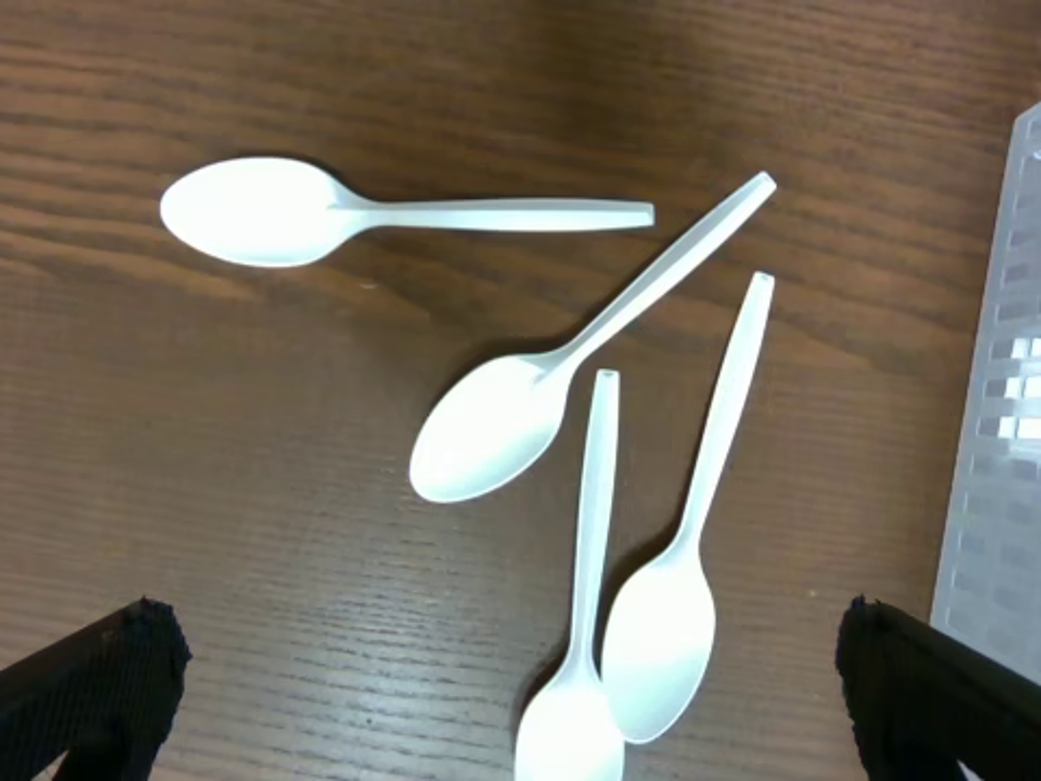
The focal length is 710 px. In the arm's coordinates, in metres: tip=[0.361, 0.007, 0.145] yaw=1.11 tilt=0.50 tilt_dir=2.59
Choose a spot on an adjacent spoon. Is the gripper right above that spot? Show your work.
Adjacent spoon: pixel (660, 632)
Where the gripper would land: (479, 507)
Error right in the picture ≈ 0.064 m
Error up in the picture ≈ -0.043 m
Picture right, in the arm's axes = (cos(yaw), sin(yaw)) = (cos(1.11), sin(1.11)) = (0.445, 0.896)
Picture up, in the arm's axes = (-sin(yaw), cos(yaw)) = (-0.896, 0.445)
Move = error right × picture right + error up × picture up = 0.064 × (0.445, 0.896) + (-0.043) × (-0.896, 0.445) = (0.067, 0.038) m
New position = tip + move = (0.361, 0.007) + (0.067, 0.038) = (0.428, 0.045) m
Length of the move = √(0.067² + 0.038²) = 0.077 m
Lined up (within 0.02 m)? 0.077 ≥ 0.02, so no
